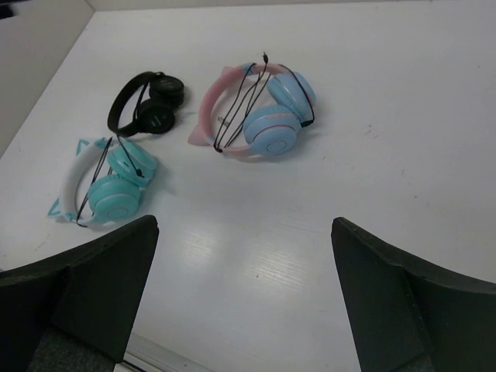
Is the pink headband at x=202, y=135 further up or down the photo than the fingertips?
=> Up
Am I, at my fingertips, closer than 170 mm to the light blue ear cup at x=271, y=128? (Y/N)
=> N
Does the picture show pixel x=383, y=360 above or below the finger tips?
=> Below
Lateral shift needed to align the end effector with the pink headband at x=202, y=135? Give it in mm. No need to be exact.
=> 92 mm to the left
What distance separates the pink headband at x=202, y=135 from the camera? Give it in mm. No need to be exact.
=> About 555 mm
